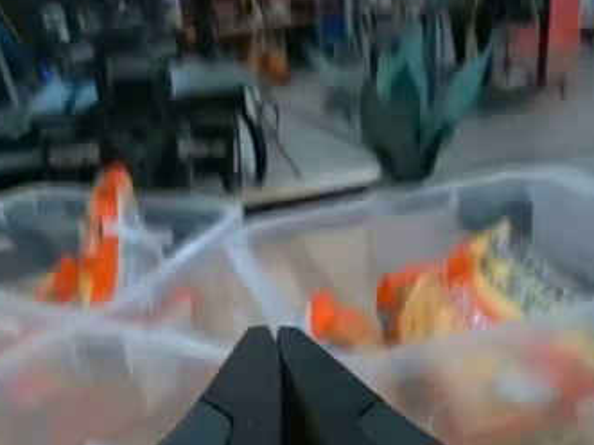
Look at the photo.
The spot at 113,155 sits 510 mm from the camera.
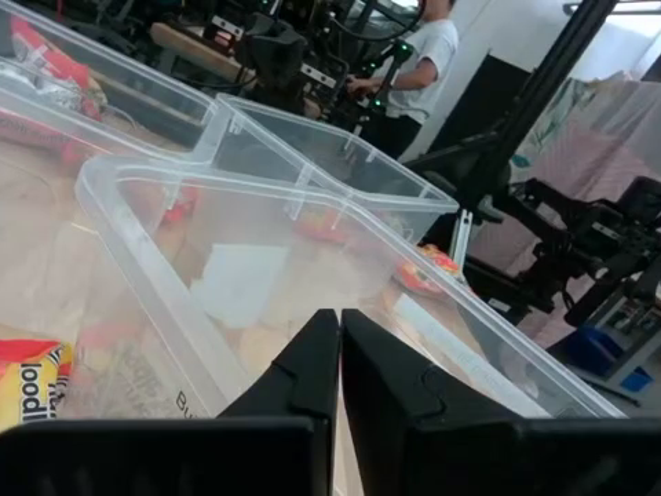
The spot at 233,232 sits 263 mm from the camera.
